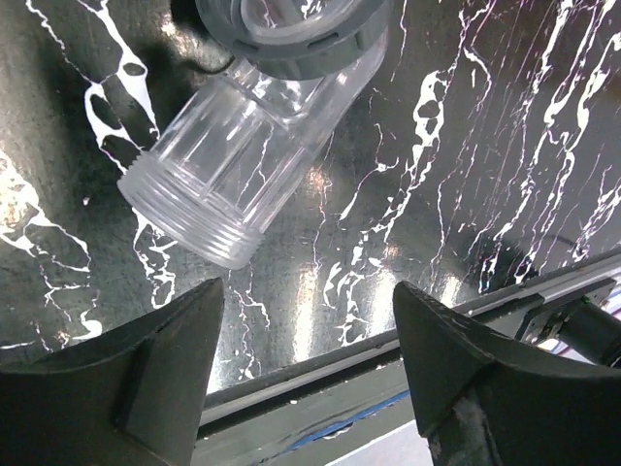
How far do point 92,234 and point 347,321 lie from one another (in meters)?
0.184

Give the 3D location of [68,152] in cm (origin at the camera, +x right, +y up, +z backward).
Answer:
(-9.4, 3.2, -14.5)

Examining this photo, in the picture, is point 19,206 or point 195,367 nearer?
point 195,367

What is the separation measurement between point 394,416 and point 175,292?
0.302 meters

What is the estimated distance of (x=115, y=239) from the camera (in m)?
0.170

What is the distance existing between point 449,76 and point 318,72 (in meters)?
0.129

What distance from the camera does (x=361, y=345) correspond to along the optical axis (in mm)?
315

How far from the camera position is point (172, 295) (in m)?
0.199

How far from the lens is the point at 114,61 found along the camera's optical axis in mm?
138

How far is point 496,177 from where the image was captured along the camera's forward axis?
0.286 meters

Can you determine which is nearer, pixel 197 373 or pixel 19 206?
pixel 197 373

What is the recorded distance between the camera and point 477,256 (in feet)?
1.089

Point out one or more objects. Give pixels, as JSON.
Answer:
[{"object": "grey ring", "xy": [291, 34]}]

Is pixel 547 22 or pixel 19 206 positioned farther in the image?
pixel 547 22

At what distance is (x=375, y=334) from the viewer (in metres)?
0.313

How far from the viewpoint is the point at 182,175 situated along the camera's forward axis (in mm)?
134

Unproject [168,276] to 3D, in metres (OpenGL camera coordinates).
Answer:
(-0.073, -0.020, -0.193)

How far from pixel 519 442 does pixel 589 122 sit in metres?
0.344
